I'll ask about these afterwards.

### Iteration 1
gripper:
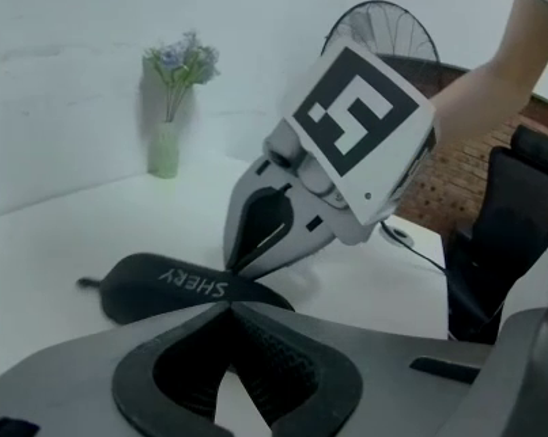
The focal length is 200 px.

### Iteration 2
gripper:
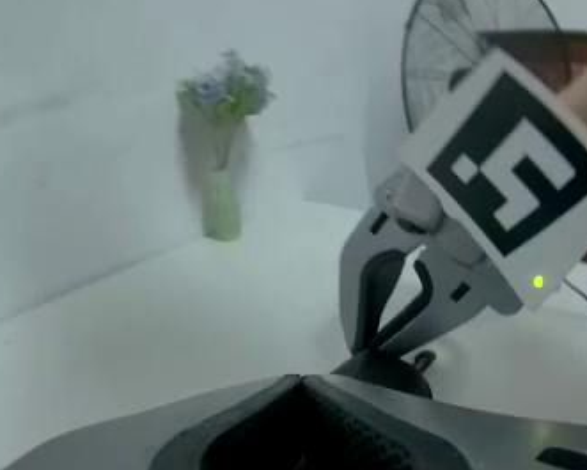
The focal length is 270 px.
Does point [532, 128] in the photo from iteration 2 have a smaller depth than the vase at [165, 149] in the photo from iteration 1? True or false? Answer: True.
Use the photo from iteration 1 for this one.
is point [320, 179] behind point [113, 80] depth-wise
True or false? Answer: False.
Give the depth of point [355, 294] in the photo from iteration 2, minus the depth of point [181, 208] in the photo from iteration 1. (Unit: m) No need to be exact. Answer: -0.14 m.
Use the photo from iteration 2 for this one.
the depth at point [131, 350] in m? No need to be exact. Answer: 0.24 m.
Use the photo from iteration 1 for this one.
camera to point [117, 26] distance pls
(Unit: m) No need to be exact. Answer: 0.22 m.
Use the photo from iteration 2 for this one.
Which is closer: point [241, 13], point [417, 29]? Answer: Point [241, 13].
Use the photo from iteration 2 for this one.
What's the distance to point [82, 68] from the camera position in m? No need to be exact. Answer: 0.30 m.
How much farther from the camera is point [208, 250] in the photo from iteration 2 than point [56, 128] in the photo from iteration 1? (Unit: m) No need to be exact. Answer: 0.23 m.
